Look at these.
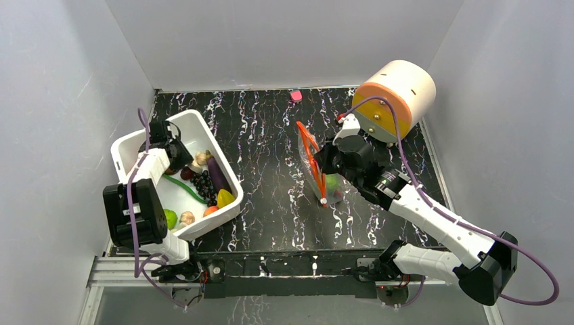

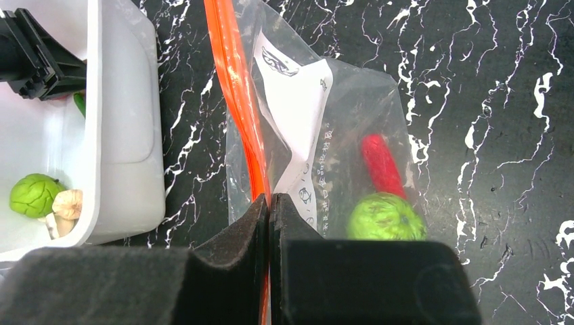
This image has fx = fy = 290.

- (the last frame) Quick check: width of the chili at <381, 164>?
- about 3.3 cm
